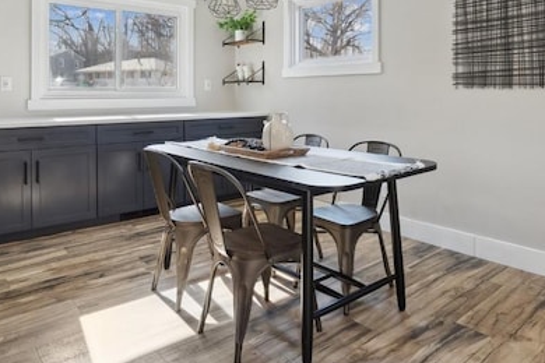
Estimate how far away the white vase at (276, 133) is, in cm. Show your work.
Edge pixels: (278, 113), (278, 149)
Real size ~ 21.2 cm
Size in the image = 149 - 113 = 36 px
Focal length ~ 440 px
Distance from the camera = focal length * real size / size in the image = 440 * 21.2 / 36 = 259.1 cm
